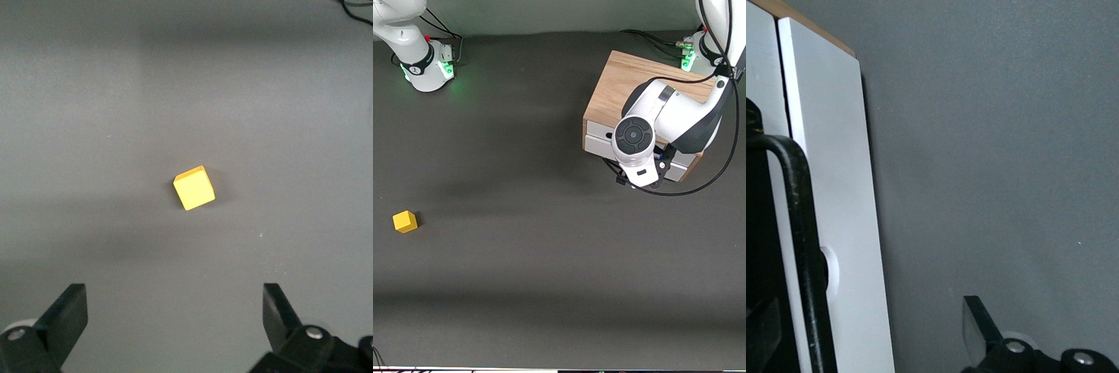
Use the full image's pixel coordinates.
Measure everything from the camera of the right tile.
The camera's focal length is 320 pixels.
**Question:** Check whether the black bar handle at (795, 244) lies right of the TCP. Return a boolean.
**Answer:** False

